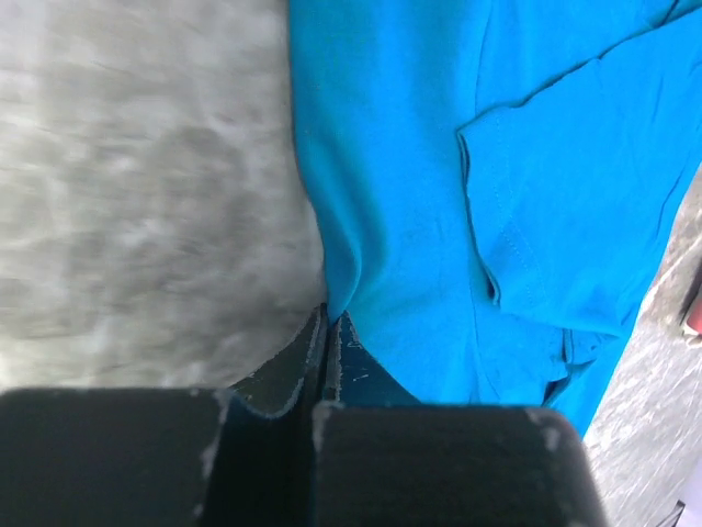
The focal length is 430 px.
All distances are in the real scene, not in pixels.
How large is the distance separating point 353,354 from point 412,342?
0.262 ft

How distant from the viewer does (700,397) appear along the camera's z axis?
1.578 feet

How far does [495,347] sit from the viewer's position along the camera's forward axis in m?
0.209

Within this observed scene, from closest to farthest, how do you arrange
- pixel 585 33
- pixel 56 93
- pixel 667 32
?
pixel 56 93 → pixel 585 33 → pixel 667 32

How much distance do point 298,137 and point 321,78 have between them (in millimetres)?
17

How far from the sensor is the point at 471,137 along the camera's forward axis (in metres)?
0.153

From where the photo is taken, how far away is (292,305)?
0.145 metres

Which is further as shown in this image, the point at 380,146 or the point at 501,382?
the point at 501,382

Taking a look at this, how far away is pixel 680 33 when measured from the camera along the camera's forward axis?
19.8 cm

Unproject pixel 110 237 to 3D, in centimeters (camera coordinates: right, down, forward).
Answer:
(-6.1, -0.7, 10.8)

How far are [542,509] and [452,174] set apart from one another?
0.141 meters

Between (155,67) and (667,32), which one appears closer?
(155,67)

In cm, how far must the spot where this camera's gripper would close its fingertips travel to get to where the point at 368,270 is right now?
2.0

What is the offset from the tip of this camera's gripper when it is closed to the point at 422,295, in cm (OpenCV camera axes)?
(3.5, -0.6, 2.1)

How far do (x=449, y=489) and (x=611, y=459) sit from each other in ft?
1.525

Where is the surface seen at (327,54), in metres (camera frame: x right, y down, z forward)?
(-0.006, -0.057, 0.116)

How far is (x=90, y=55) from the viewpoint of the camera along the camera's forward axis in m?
0.093

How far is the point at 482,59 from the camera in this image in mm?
147

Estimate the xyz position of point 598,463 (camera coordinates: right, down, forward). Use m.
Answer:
(0.221, 0.175, 0.377)

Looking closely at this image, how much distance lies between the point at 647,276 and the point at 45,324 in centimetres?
30.9

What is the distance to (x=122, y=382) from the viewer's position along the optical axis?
4.88 inches

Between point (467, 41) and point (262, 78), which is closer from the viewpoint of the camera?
point (262, 78)

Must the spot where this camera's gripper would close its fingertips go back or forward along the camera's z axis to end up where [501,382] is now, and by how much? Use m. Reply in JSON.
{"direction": "forward", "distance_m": 0.071}

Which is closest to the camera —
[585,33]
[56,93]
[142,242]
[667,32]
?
[56,93]

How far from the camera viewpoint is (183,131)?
0.108 metres

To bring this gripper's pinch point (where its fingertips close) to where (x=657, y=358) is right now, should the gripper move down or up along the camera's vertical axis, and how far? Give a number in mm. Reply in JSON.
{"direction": "down", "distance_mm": 60}

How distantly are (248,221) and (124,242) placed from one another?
0.033 metres
